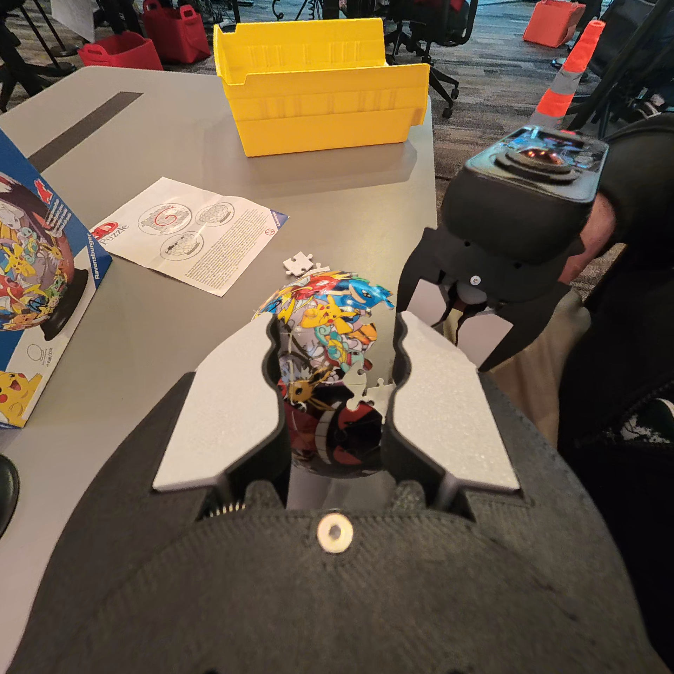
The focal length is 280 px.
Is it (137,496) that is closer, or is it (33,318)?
(137,496)

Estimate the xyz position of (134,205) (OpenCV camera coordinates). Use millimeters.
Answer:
(-268, -174, 375)

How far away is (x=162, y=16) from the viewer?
7.619ft

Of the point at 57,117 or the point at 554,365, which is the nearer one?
the point at 554,365

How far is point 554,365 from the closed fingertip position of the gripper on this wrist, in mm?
242

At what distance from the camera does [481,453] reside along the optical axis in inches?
2.60

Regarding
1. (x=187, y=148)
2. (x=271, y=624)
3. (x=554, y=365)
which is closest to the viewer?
(x=271, y=624)

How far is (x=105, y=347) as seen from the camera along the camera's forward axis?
266 millimetres

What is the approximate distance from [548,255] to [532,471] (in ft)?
0.236

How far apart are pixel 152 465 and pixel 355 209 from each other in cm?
38.0

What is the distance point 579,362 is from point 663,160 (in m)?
0.146

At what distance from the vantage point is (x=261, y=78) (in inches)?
13.96

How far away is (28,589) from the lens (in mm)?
177

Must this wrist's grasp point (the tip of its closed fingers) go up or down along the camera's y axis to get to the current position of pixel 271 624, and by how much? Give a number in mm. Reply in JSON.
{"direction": "down", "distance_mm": 51}

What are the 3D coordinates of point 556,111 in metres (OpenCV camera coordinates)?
(0.819, -0.840, 1.053)

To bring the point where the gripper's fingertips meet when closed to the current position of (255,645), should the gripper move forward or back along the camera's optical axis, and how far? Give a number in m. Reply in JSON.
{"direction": "back", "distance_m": 0.105}

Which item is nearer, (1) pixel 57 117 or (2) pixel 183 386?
(2) pixel 183 386

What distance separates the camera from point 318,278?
15.2 cm

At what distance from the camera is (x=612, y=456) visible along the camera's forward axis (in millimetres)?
179

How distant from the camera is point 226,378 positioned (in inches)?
3.44

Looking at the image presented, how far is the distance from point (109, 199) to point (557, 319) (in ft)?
1.881

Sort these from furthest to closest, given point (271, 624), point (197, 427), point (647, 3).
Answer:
point (647, 3), point (197, 427), point (271, 624)

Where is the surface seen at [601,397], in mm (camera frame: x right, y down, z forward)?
(185, 42, 197)

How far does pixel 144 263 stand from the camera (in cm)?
32.2

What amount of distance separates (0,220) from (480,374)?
0.337 m

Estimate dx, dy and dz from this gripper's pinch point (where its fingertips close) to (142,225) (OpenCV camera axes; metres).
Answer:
(-0.244, -0.129, 0.211)

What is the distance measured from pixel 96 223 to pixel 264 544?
1.507ft
